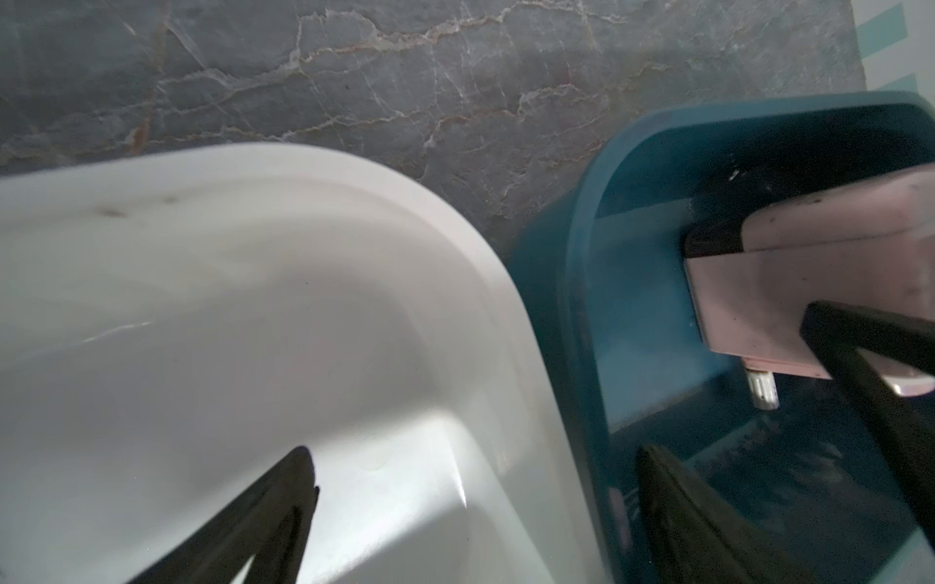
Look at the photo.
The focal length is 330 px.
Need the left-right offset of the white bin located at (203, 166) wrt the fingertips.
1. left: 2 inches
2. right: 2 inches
1
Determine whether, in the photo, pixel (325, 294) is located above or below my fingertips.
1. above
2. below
1
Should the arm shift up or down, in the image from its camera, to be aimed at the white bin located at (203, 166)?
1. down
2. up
2
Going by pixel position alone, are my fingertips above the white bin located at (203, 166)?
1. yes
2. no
2
